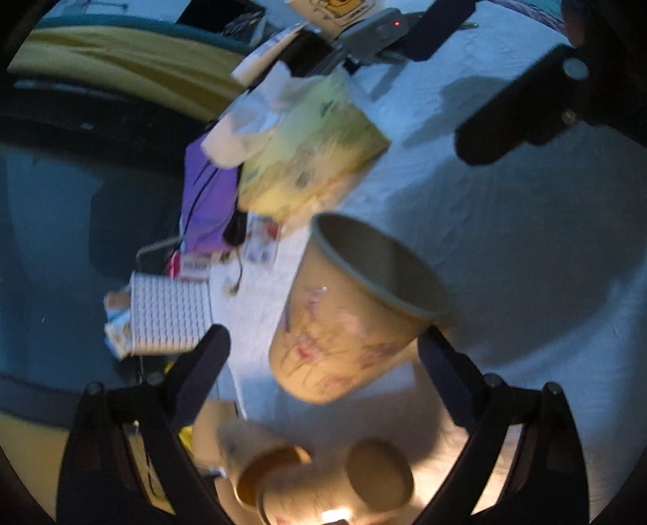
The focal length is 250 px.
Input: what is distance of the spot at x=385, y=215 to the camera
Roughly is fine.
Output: 15 centimeters.
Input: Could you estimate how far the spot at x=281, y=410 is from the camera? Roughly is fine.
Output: 19 centimeters.
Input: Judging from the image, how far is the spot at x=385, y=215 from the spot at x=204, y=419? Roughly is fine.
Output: 26 centimeters.
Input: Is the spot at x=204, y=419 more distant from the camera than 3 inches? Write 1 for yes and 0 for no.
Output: 1
